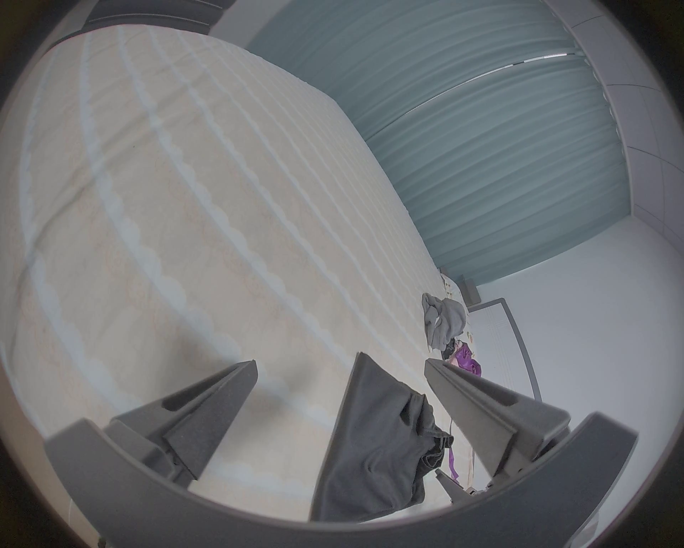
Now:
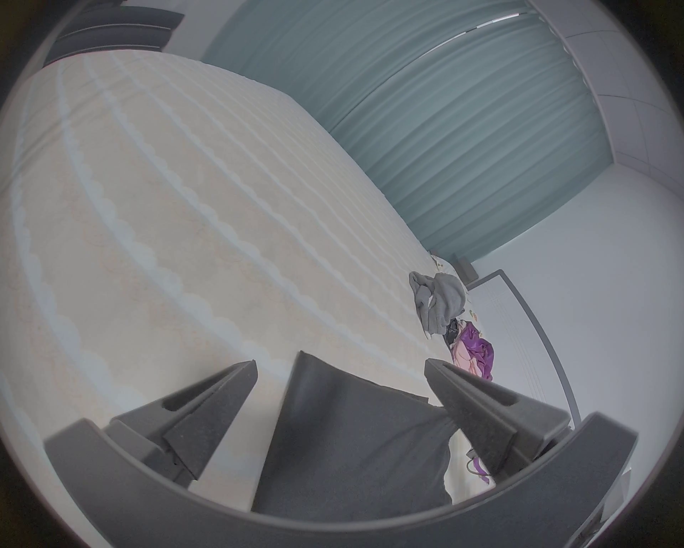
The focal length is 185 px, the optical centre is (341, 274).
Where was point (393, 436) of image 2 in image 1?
[404, 417]
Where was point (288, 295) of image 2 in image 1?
[353, 313]
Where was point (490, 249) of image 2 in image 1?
[496, 276]
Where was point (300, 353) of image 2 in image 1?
[361, 353]
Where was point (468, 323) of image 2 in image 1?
[464, 344]
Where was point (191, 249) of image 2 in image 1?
[302, 278]
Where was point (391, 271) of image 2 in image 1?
[410, 292]
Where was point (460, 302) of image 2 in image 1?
[461, 326]
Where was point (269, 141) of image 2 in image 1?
[330, 167]
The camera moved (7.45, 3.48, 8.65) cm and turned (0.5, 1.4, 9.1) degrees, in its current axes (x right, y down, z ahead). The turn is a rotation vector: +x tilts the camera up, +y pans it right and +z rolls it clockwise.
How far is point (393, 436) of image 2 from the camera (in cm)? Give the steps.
Same point in image 1: (404, 417)
Lens distortion: too large to triangulate
Depth ≈ 16.5 cm
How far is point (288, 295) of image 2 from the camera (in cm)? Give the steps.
Same point in image 1: (353, 313)
Lens distortion: small
Corrected for the turn = (353, 313) rotated by (-0.5, -1.4, -9.1) degrees = (355, 313)
Shift in x = 355 - 288 = 67 px
Pixels from centre = 355 - 341 = 14 px
Depth = (focal length × move right - pixels from centre × move ahead) / shift = (185 × 7.45 - 14 × 8.65) / 67 = (1378.25 - 121.1) / 67 = 1257.15 / 67 = 18.8 cm
